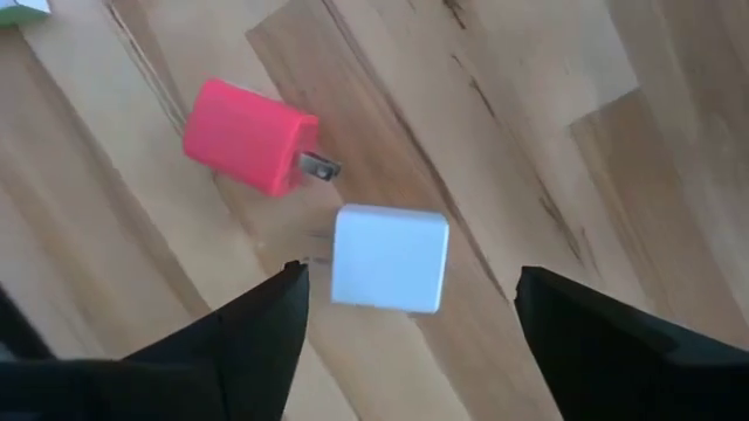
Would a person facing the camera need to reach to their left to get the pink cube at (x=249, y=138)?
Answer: no
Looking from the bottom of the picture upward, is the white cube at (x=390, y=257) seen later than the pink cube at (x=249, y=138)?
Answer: no
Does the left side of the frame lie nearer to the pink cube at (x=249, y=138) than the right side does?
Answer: yes
